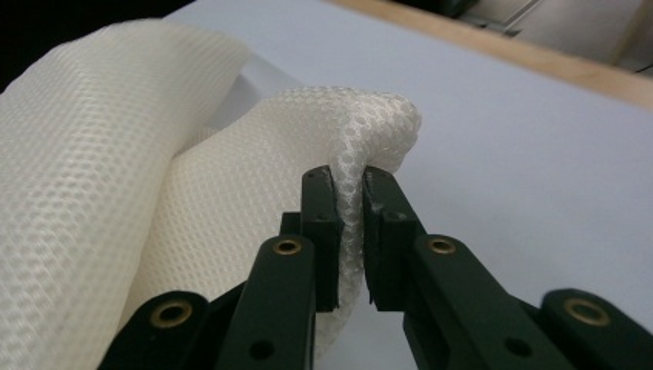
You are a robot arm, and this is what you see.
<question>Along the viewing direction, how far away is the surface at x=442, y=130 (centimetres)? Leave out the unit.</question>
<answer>26.9</answer>
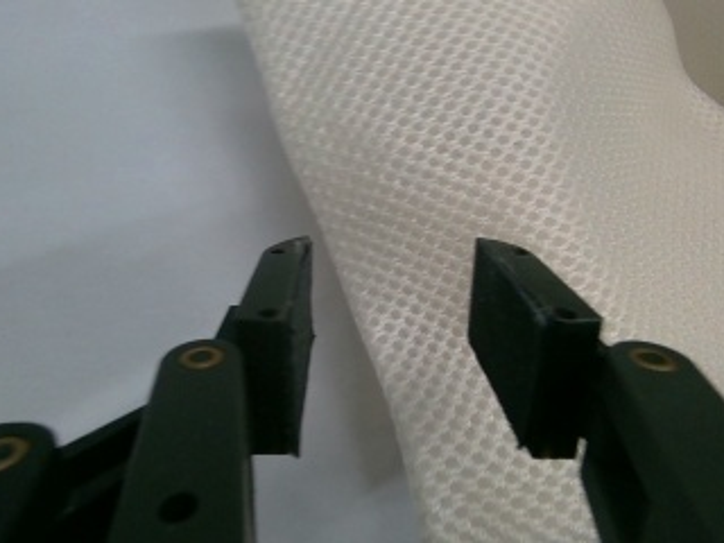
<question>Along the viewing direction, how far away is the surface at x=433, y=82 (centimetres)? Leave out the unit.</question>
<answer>14.1</answer>
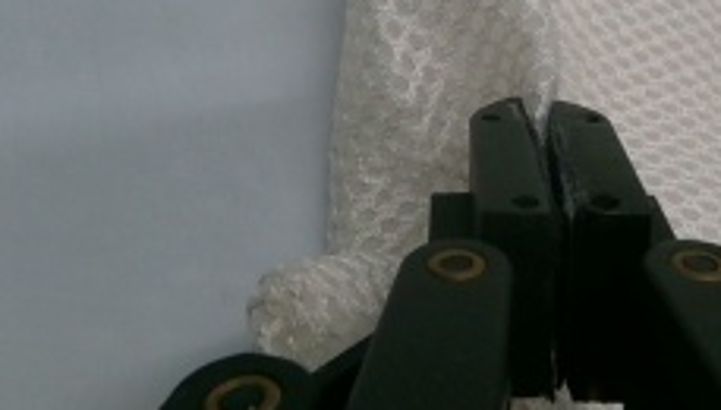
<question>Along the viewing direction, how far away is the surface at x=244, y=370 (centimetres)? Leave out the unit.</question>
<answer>6.7</answer>
